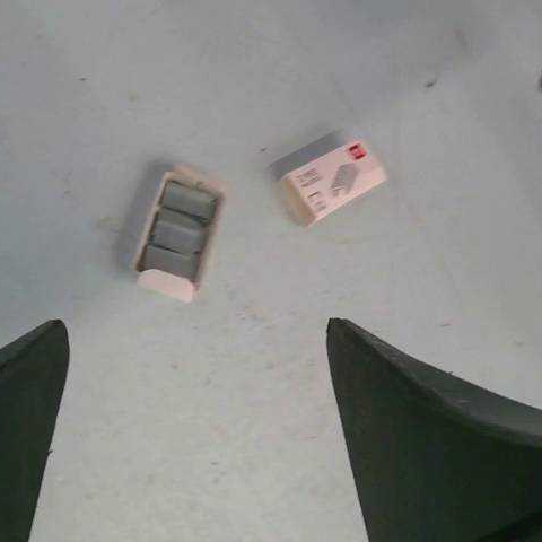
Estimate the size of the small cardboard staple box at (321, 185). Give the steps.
Actual span ~ 5.8 cm
Edges: (289, 205), (374, 155)
Span in pixels = sqrt((374 - 289)**2 + (205 - 155)**2) = 99 px
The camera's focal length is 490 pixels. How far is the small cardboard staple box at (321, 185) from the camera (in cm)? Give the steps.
Depth = focal length * actual span / span in pixels = 490 * 5.8 / 99 = 28.7 cm
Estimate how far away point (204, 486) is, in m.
0.24
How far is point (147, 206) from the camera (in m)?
0.25
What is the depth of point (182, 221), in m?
0.25
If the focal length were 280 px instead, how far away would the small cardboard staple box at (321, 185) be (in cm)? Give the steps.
Depth = focal length * actual span / span in pixels = 280 * 5.8 / 99 = 16.4 cm
